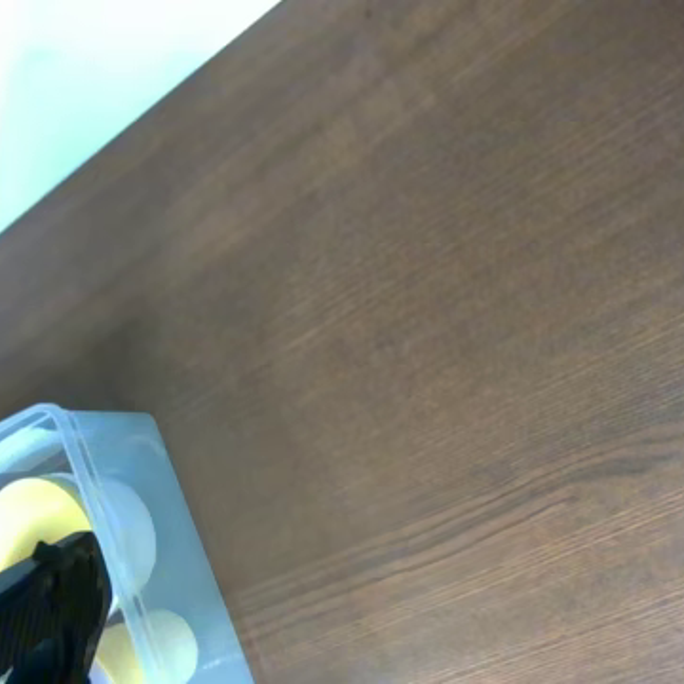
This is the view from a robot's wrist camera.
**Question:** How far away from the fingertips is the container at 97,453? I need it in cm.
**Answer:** Approximately 38.1 centimetres.

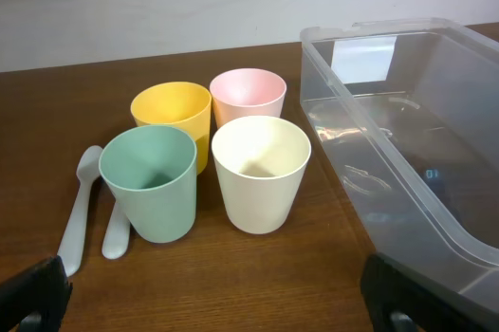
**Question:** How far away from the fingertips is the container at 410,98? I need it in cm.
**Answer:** Approximately 44.1 centimetres.

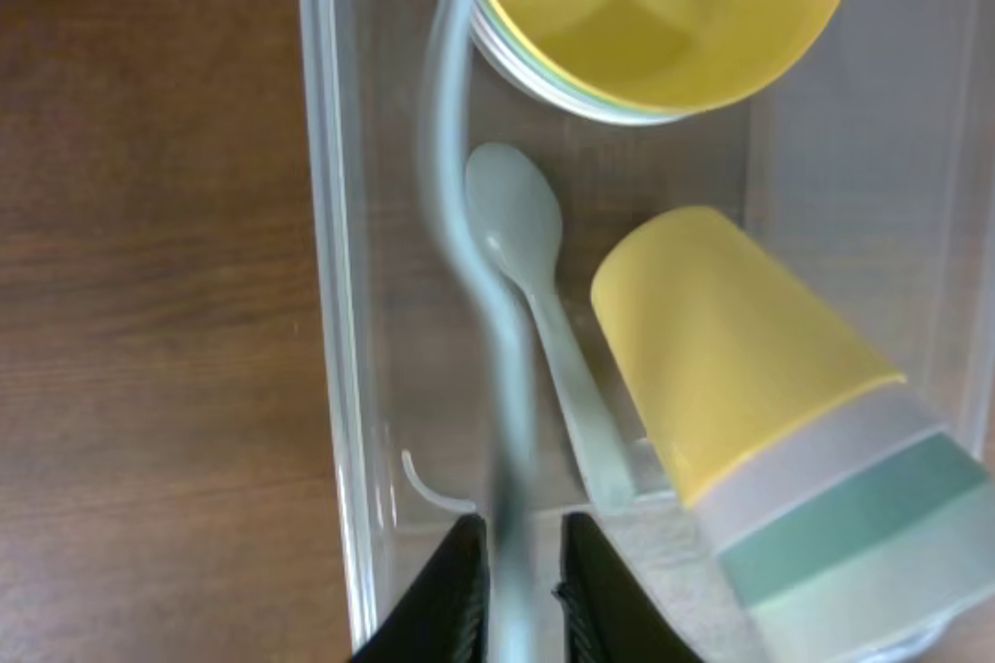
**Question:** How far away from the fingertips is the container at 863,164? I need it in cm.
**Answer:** Approximately 25.8 centimetres.

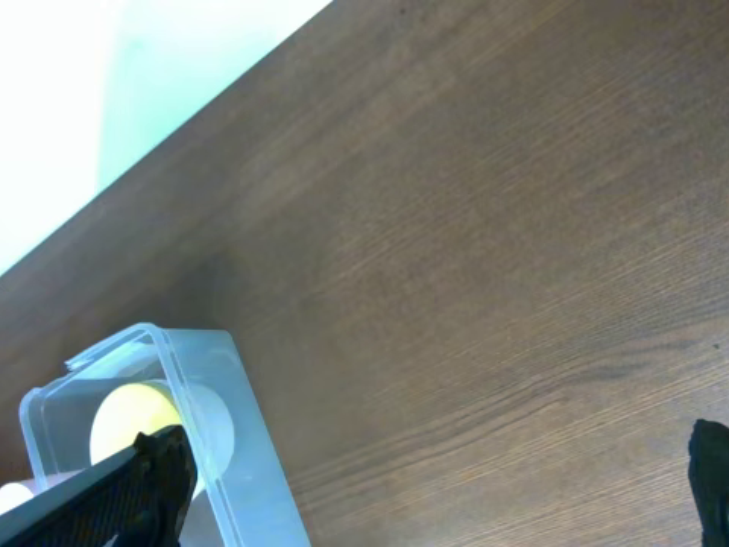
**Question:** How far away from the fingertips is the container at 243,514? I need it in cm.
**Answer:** Approximately 38.1 centimetres.

